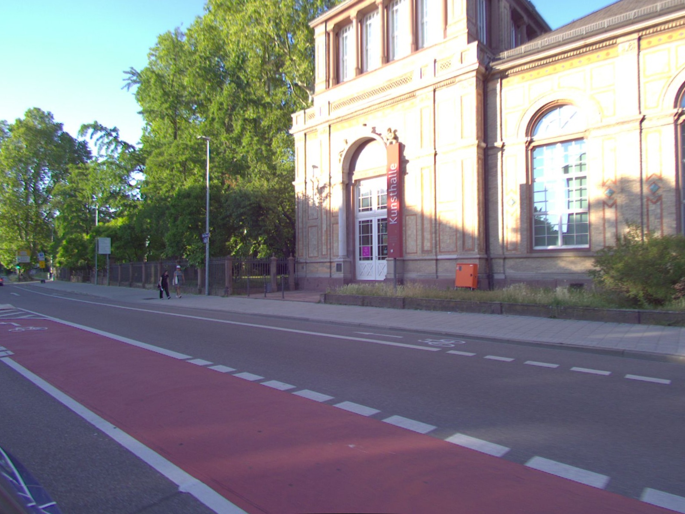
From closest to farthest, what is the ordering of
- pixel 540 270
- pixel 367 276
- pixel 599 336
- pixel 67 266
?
pixel 599 336
pixel 540 270
pixel 367 276
pixel 67 266

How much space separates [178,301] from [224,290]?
8.87 feet

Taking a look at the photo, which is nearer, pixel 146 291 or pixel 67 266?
pixel 146 291

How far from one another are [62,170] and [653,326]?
88.2 meters

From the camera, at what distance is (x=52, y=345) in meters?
8.95

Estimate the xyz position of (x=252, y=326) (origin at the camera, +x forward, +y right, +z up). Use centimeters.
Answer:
(1221, -255, -192)

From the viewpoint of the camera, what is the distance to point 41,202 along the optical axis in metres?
73.2

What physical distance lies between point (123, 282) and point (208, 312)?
26141mm

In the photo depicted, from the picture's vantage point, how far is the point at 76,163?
77749mm

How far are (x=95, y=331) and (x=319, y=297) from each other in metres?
10.5

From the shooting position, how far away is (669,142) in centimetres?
1442

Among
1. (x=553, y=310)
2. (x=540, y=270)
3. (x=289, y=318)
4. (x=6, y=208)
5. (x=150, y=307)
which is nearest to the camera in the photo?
(x=553, y=310)

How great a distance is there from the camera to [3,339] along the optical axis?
32.1 feet

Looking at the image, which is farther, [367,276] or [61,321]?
[367,276]

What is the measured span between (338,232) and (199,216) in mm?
8303

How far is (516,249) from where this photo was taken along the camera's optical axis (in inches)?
694

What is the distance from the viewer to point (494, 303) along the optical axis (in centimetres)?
1241

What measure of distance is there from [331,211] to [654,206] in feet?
48.9

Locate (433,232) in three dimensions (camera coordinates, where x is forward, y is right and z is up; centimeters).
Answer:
(1936, 413, 108)

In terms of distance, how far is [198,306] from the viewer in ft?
62.7

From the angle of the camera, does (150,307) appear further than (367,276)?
No

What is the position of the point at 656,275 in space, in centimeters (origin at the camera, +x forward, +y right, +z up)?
(1037, 773, -45)

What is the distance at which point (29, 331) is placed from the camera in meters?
11.3
